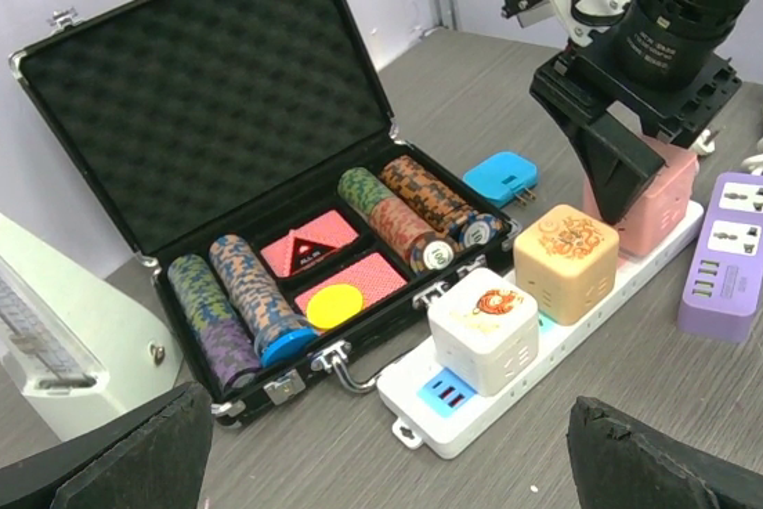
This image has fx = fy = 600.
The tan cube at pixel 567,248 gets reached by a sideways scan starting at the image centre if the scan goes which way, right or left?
right
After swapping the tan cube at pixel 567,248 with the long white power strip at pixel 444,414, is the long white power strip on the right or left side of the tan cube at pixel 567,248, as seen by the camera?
right
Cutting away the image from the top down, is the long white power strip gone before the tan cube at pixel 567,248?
no
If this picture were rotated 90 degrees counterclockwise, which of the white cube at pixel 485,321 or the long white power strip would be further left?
the white cube
